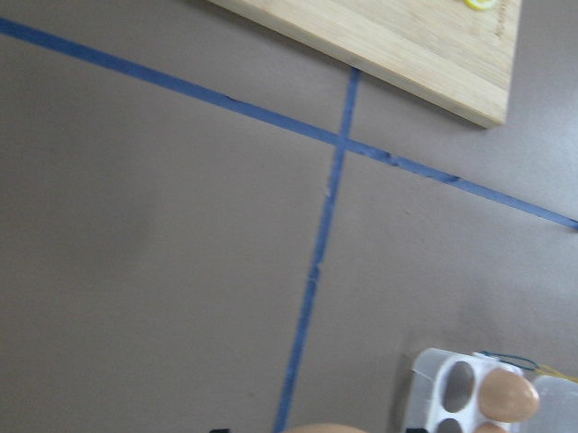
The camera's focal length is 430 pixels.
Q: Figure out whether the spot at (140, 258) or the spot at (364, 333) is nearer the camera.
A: the spot at (140, 258)
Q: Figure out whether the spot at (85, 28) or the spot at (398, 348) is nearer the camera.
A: the spot at (85, 28)
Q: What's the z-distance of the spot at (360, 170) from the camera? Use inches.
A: 14.2 in
